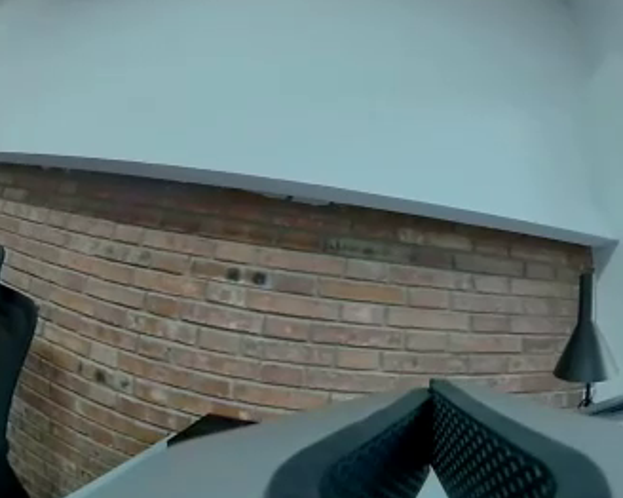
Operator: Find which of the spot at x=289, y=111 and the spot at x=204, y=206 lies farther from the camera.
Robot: The spot at x=204, y=206
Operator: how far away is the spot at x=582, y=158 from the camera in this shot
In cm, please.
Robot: 61.4 cm
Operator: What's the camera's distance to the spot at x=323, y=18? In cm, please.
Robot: 84.3 cm
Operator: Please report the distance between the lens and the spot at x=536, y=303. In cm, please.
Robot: 65.1 cm
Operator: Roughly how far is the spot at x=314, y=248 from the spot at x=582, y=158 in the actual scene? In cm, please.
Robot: 90.9 cm
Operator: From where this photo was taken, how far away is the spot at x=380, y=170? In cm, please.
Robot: 67.4 cm
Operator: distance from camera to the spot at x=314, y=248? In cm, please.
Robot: 78.6 cm
